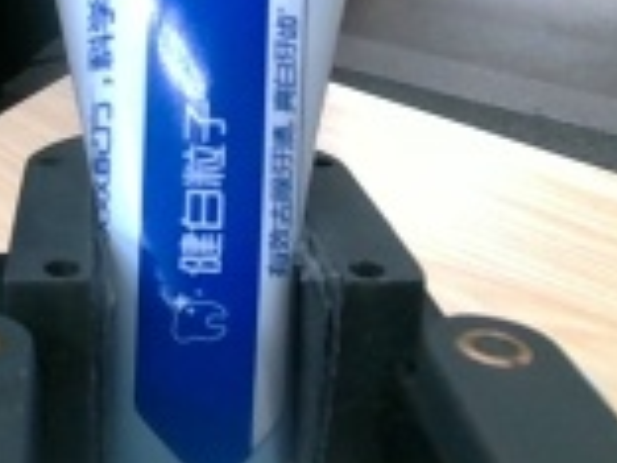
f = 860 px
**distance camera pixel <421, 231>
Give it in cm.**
about 42.6 cm

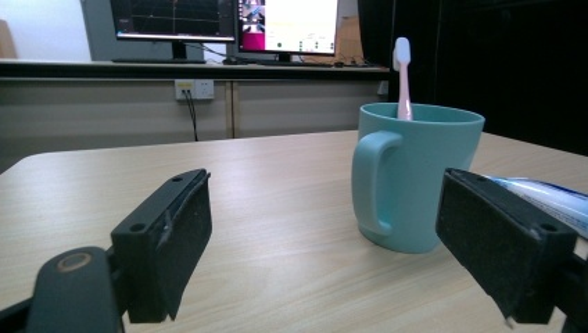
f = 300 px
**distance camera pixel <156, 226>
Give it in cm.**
about 6.5 cm

